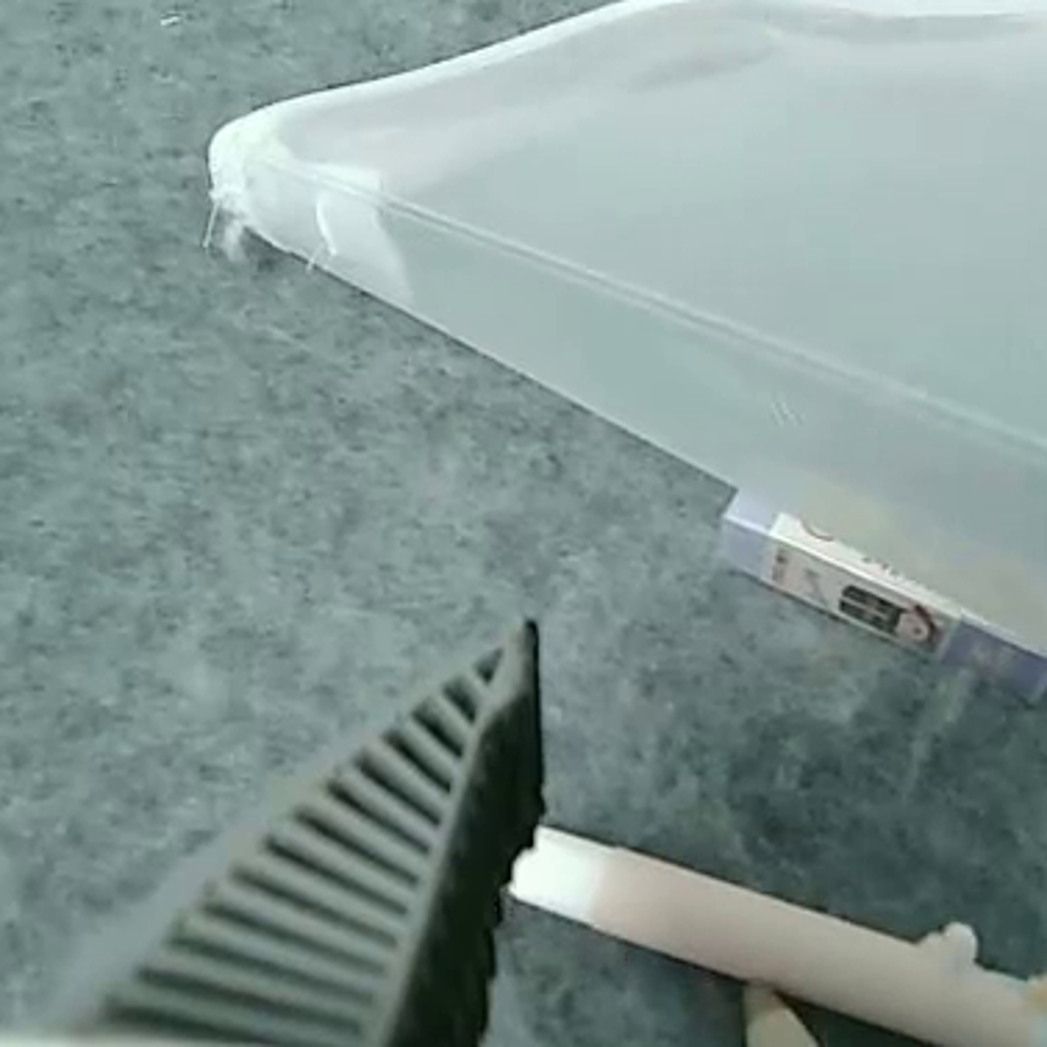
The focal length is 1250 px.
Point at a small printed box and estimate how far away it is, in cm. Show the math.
Pixel: (767, 545)
Opposite edges: (722, 519), (1044, 689)
Span in the image = sqrt((1044 - 722)^2 + (689 - 519)^2) = 364 px
Real span ≈ 5.5 cm
Depth = focal length * real span / span in the image = 1250 * 5.5 / 364 = 18.9 cm
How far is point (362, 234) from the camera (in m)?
0.226
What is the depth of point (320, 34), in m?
0.301
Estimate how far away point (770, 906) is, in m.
0.172
